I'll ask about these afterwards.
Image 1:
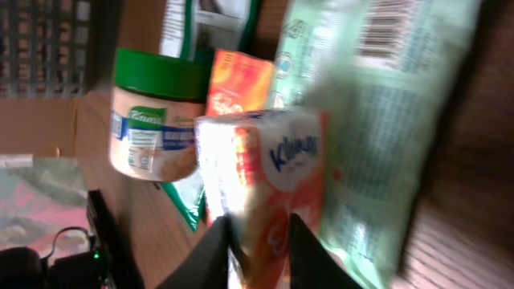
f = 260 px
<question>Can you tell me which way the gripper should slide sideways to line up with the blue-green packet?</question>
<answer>right</answer>
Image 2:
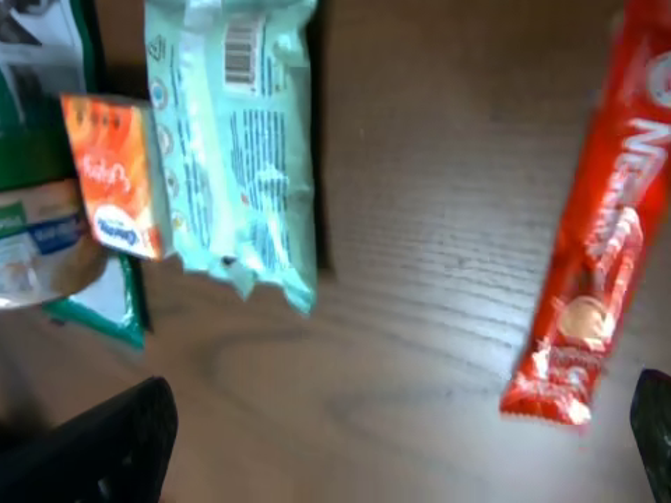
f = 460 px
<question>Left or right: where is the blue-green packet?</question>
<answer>left</answer>
